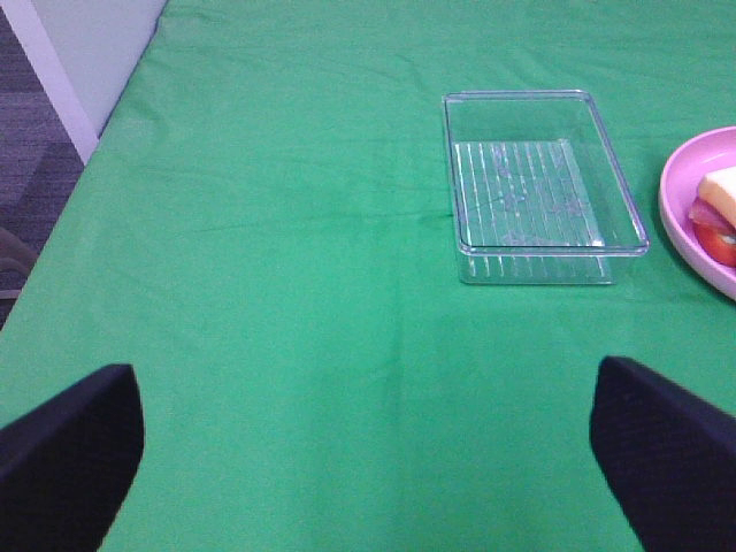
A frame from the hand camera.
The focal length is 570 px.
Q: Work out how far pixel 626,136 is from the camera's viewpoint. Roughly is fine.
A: 22 inches
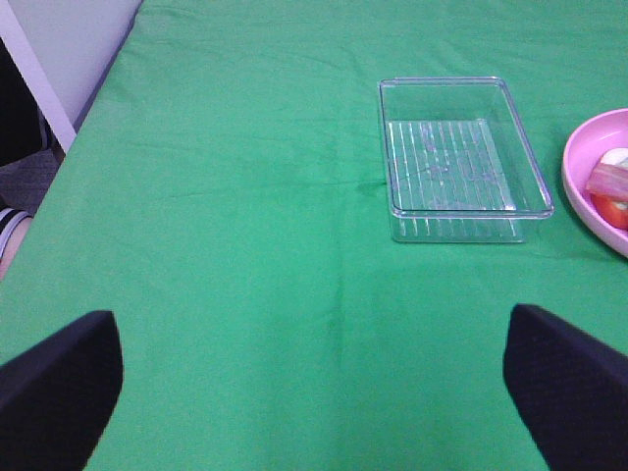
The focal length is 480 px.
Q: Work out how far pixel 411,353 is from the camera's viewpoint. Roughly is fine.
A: 15 inches
